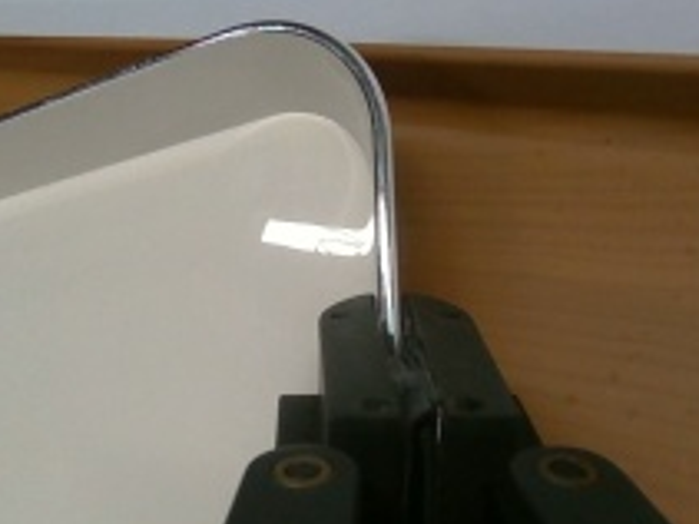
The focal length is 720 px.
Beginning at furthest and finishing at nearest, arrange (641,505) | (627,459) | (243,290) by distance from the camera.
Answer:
1. (243,290)
2. (627,459)
3. (641,505)

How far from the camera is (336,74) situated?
4.77 inches

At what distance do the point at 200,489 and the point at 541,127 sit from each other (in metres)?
0.083

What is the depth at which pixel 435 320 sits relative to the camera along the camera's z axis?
94 millimetres

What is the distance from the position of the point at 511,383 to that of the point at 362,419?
0.145 ft

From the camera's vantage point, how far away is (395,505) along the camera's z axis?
2.96 inches

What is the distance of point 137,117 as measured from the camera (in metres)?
0.159

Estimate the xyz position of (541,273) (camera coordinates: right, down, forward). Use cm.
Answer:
(3.1, 0.2, 11.7)

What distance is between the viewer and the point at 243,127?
0.495ft

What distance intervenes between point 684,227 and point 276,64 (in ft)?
0.241

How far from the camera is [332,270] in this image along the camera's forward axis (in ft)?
0.394

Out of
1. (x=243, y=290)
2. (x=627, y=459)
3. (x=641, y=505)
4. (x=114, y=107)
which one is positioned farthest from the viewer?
(x=114, y=107)

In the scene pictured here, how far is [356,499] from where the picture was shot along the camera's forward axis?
0.065 metres

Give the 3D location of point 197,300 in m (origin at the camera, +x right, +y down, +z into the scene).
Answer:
(-0.029, 0.007, 0.137)

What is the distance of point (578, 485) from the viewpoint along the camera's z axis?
0.219 feet

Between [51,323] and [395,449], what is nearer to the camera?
[395,449]

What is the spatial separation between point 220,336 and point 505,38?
78 millimetres

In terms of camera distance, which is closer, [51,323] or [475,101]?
[475,101]

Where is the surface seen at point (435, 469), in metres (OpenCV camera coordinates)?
(0.009, 0.022, 0.074)

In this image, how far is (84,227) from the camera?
0.166m

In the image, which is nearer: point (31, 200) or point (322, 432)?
point (322, 432)

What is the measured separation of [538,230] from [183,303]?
6.7cm
